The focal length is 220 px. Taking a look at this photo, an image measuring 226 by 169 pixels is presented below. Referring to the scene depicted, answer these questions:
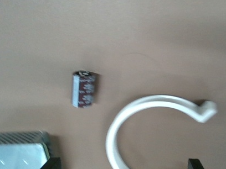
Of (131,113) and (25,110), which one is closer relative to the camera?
(131,113)

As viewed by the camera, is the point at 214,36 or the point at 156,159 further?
the point at 156,159

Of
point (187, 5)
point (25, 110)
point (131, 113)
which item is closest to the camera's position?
point (187, 5)

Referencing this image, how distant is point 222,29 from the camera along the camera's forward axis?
0.842 feet

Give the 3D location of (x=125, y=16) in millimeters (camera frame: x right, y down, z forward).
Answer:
(17, -89, 281)

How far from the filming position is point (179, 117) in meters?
0.306

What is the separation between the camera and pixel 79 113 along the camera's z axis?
343 mm

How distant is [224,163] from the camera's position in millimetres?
312

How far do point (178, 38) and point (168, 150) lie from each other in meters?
0.171

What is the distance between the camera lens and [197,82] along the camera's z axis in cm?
28.4

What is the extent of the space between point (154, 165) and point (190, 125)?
9.3 centimetres

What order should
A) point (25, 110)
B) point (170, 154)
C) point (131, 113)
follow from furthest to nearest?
point (25, 110), point (170, 154), point (131, 113)

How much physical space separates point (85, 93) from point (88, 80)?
19mm

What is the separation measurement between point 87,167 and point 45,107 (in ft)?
0.413

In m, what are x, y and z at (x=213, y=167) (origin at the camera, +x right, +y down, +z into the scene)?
(0.159, 0.131, 0.318)

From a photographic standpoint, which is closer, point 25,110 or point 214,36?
point 214,36

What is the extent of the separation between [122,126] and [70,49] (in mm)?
137

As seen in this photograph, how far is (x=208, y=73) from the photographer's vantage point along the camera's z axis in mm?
277

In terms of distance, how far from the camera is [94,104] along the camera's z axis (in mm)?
332

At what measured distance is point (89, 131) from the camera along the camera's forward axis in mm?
349

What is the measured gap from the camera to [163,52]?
0.929 ft

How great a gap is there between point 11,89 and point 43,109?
58 mm

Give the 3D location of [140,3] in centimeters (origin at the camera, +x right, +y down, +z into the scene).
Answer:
(3.6, -10.3, 27.1)
